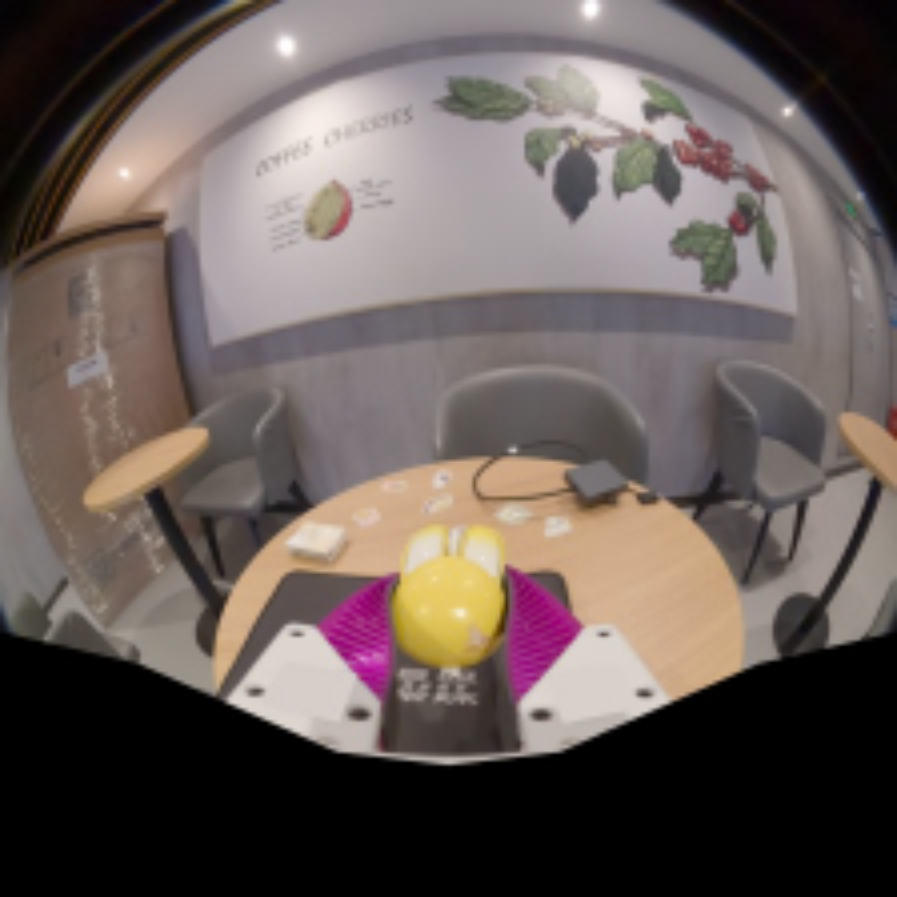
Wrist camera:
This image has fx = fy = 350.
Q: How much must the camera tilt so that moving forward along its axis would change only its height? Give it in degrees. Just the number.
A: 65
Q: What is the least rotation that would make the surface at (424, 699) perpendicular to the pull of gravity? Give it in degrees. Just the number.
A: 1
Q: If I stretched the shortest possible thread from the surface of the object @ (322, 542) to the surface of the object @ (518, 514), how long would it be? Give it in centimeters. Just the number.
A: 18.4
